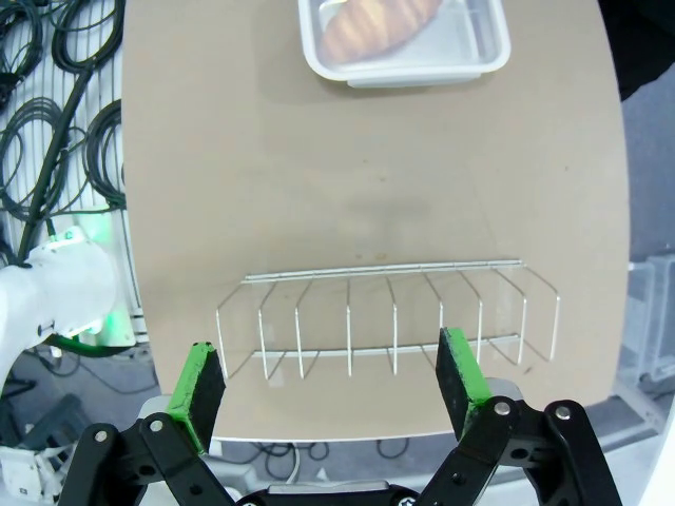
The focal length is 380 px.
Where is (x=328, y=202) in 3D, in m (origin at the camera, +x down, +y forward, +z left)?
(-0.059, 0.393, 0.014)

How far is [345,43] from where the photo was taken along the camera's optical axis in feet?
1.118

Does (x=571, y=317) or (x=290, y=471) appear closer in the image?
(x=571, y=317)

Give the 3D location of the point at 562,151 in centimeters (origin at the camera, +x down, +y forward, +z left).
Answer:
(-11.9, 35.9, -24.1)

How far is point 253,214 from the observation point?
401 mm

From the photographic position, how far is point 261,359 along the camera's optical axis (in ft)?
1.395

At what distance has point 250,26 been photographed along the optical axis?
1.210ft

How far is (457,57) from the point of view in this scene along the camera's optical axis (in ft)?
1.167

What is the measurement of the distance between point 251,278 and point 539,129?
1.163 ft

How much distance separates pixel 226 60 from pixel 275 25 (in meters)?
0.068

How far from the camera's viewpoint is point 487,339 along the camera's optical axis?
1.295ft

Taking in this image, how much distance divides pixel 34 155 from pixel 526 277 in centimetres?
83.0

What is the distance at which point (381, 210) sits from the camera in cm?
38.9

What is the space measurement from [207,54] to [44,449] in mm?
1881

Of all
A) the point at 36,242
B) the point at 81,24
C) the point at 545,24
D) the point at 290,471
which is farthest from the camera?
the point at 290,471

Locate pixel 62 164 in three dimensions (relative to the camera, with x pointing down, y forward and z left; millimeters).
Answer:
(-171, 541, 499)

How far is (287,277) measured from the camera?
40.7cm

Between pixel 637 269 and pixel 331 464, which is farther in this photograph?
pixel 331 464

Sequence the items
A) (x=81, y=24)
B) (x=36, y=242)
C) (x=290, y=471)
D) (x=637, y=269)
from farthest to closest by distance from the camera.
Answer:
(x=290, y=471) → (x=637, y=269) → (x=36, y=242) → (x=81, y=24)

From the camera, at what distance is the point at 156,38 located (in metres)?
0.376

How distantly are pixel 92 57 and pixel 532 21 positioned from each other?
0.671m

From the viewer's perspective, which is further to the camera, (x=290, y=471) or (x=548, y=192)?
(x=290, y=471)

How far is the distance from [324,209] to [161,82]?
0.822 feet
